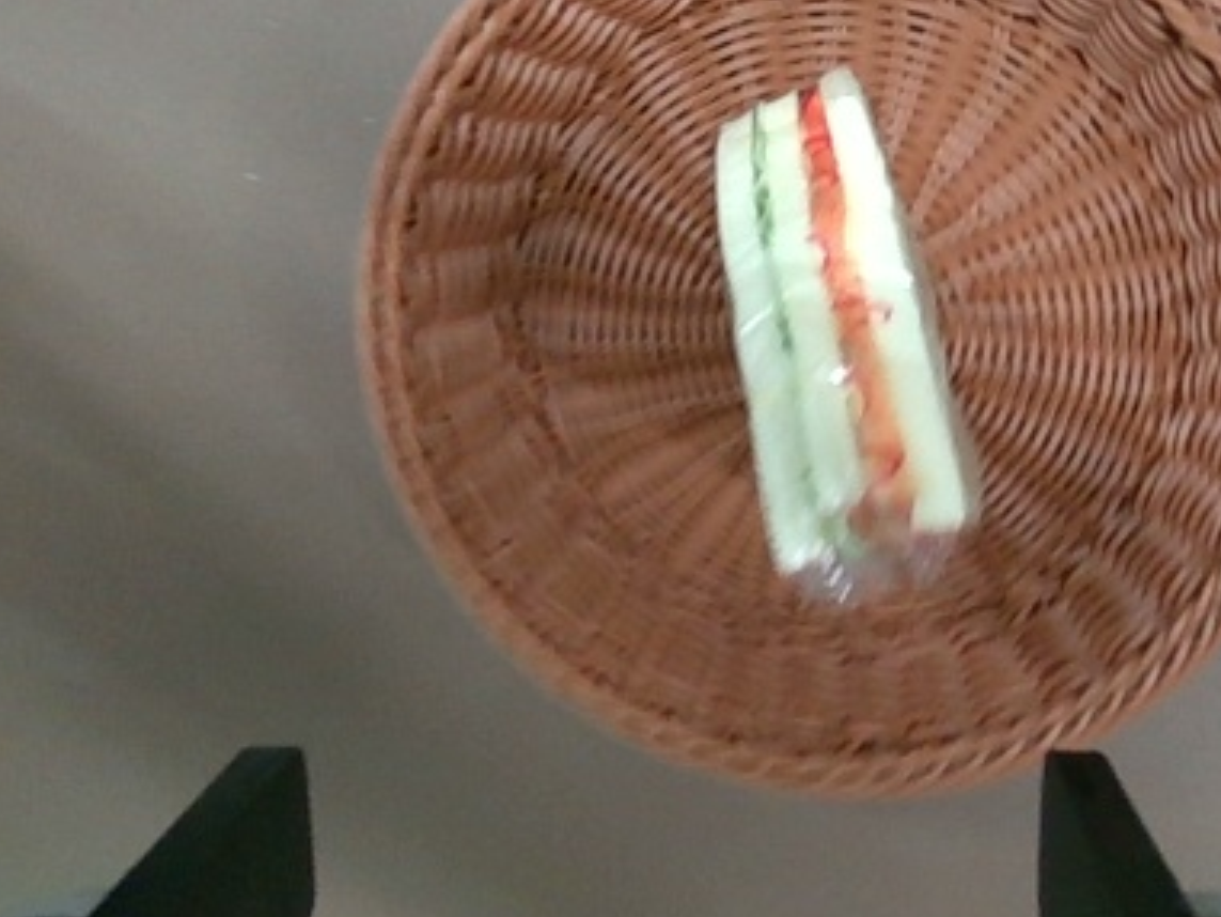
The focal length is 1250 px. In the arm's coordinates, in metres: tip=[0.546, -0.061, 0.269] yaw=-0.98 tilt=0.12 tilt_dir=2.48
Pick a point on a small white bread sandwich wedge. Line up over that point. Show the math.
Small white bread sandwich wedge: pixel (841, 338)
Going straight down, the gripper lands at: (795, 458)
Offset right in the picture ~ 0.010 m
Offset up in the picture ~ 0.027 m
Picture right, in the arm's axes = (cos(yaw), sin(yaw)) = (cos(-0.98), sin(-0.98)) = (0.557, -0.830)
Picture up, in the arm's axes = (-sin(yaw), cos(yaw)) = (0.830, 0.557)
Move = offset right * picture right + offset up * picture up = 0.010 * (0.557, -0.830) + 0.027 * (0.830, 0.557) = (0.028, 0.007) m
New position = tip + move = (0.546, -0.061) + (0.028, 0.007) = (0.574, -0.054) m
Length of the move = sqrt(0.028**2 + 0.007**2) = 0.029 m
Lined up before moving (within 0.02 m)? 0.029 >= 0.02, so no
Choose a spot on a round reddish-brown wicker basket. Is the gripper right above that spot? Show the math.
Round reddish-brown wicker basket: pixel (1155, 546)
Going straight down, the gripper lands at: (795, 458)
Offset right in the picture ~ 0.105 m
Offset up in the picture ~ -0.051 m
Picture right, in the arm's axes = (cos(yaw), sin(yaw)) = (cos(-0.98), sin(-0.98)) = (0.557, -0.830)
Picture up, in the arm's axes = (-sin(yaw), cos(yaw)) = (0.830, 0.557)
Move = offset right * picture right + offset up * picture up = 0.105 * (0.557, -0.830) + (-0.051) * (0.830, 0.557) = (0.016, -0.116) m
New position = tip + move = (0.546, -0.061) + (0.016, -0.116) = (0.562, -0.177) m
Length of the move = sqrt(0.016**2 + (-0.116)**2) = 0.117 m
Lined up (within 0.02 m)? 0.117 >= 0.02, so no
